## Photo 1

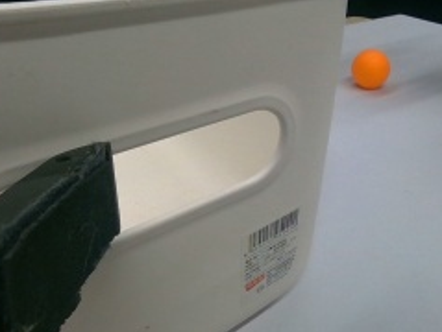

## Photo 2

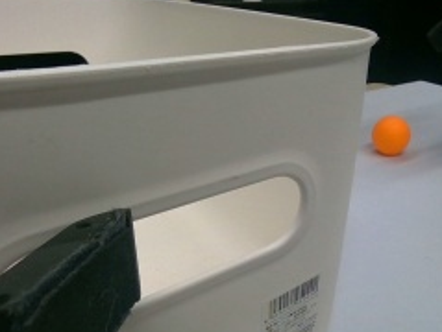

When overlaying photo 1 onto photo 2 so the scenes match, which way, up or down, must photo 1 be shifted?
Down.
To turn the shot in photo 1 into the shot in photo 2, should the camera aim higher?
Yes.
